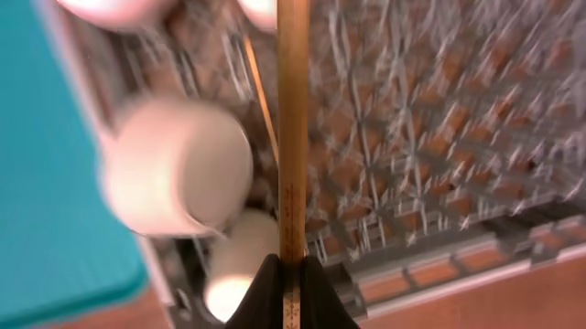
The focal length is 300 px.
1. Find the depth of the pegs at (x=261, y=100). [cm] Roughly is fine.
I'd say 30 cm.
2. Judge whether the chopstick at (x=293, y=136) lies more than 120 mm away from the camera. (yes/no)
no
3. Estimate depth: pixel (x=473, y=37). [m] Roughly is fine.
The depth is 0.30 m.
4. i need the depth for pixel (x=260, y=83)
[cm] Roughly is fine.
Close to 29 cm.
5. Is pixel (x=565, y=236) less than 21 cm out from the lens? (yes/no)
no
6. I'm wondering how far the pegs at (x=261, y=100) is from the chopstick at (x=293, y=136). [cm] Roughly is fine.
Roughly 23 cm in a straight line.
